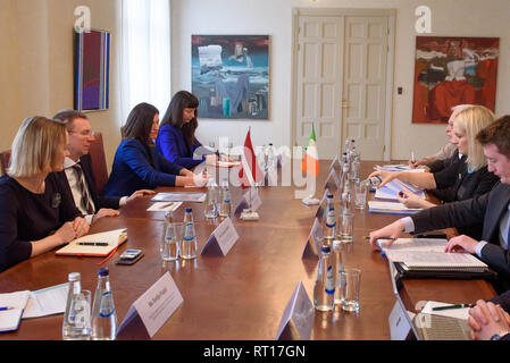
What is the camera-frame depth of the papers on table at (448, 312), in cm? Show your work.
Edges: (423, 306), (468, 313)
Actual span across the line of sight ≈ 13.3 cm
Span in pixels = √((468 − 423)² + (313 − 306)²) = 46 px
Focal length ≈ 550 px
Depth = focal length × actual span ÷ span in pixels = 550 × 13.3 ÷ 46 = 159.0 cm
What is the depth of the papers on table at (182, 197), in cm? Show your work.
Edges: (152, 196), (205, 197)
Actual span across the line of sight ≈ 31.9 cm
Span in pixels = √((205 − 152)² + (197 − 196)²) = 53 px
Depth = focal length × actual span ÷ span in pixels = 550 × 31.9 ÷ 53 = 331.0 cm
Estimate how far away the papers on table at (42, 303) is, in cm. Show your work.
Edges: (22, 318), (68, 284)
Actual span across the line of sight ≈ 17.0 cm
Span in pixels = √((68 − 22)² + (318 − 284)²) = 57 px
Depth = focal length × actual span ÷ span in pixels = 550 × 17.0 ÷ 57 = 164.0 cm
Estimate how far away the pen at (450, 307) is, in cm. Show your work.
Edges: (432, 309), (472, 305)
Actual span across the line of sight ≈ 12.1 cm
Span in pixels = √((472 − 432)² + (309 − 305)²) = 40 px
Depth = focal length × actual span ÷ span in pixels = 550 × 12.1 ÷ 40 = 166.4 cm
